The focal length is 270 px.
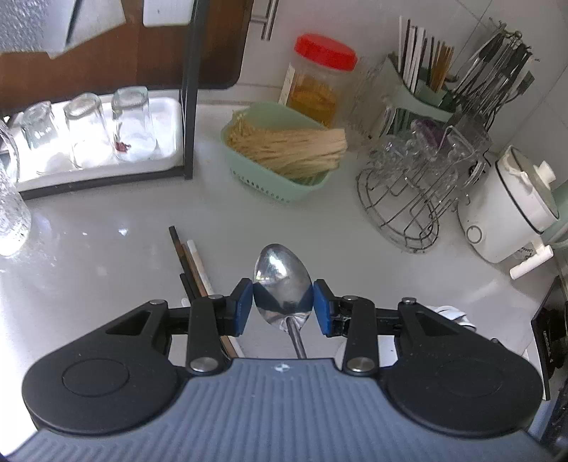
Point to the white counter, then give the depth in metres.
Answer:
[106,277], 0.224 metres

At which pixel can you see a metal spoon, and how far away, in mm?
[281, 280], 147 mm

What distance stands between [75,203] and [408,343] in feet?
1.139

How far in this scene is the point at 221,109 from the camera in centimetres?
41.2

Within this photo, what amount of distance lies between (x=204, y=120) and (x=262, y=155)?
0.155 m

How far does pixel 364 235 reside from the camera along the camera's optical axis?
13.81 inches

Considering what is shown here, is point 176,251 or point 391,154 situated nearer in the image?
point 176,251

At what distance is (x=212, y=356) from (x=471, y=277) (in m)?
0.471

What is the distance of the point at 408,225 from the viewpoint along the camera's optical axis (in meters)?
0.371

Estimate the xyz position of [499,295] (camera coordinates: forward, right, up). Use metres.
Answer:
(0.380, 0.416, -0.129)

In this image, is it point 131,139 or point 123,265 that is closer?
point 123,265

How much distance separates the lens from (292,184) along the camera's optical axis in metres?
0.274

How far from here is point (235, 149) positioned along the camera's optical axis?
0.299m

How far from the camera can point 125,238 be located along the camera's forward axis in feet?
0.828

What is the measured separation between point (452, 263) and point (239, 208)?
0.348 metres

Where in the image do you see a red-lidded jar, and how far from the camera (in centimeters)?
(319, 82), 32.6 centimeters

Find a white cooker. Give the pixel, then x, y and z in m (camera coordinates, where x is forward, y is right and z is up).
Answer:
(507, 206), at (0.330, 0.377, 0.038)

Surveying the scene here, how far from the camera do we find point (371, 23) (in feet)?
1.050

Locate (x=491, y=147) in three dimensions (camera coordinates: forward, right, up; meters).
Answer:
(0.744, 0.784, 0.308)

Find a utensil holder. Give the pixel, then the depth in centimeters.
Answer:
[426, 85], 38.3 centimeters

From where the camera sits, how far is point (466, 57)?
1.285 feet

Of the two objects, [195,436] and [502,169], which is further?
[502,169]
